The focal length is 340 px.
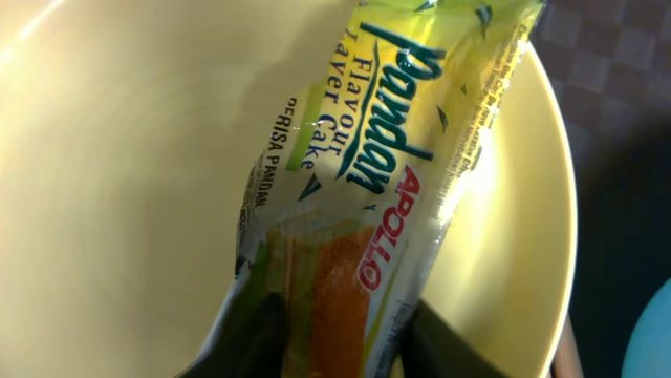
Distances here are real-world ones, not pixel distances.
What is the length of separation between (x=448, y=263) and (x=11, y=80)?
0.457 feet

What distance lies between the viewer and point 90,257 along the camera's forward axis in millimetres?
98

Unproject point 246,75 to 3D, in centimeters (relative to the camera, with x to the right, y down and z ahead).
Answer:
(-2.8, -3.5, 10.4)

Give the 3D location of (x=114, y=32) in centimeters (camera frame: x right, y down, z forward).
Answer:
(-6.8, -4.8, 10.3)

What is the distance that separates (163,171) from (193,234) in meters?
0.021

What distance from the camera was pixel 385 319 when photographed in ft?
0.235

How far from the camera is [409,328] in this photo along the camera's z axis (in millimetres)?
77

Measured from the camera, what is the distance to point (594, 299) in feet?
0.331

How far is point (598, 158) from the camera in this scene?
0.106 meters

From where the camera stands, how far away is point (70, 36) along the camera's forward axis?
0.336 ft

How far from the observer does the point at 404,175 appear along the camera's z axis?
0.240 feet

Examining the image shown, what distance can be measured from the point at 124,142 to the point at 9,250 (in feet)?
0.143

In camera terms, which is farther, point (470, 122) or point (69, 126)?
point (69, 126)

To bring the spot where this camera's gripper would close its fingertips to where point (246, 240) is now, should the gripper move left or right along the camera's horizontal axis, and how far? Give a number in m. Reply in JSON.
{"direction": "left", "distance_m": 0.020}

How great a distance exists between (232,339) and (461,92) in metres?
0.068

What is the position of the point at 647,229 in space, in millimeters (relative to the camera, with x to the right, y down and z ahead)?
(95, 12, 104)

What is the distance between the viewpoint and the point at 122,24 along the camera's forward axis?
0.337 feet

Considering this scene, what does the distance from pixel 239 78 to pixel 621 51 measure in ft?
0.404

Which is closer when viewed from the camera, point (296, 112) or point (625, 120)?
point (296, 112)

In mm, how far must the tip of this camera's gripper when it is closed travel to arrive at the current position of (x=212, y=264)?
39

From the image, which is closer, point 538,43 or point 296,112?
point 296,112

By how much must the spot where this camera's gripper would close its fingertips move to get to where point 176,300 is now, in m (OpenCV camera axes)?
(-0.046, -0.001, 0.004)

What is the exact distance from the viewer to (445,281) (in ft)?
0.315

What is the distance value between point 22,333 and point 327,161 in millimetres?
98
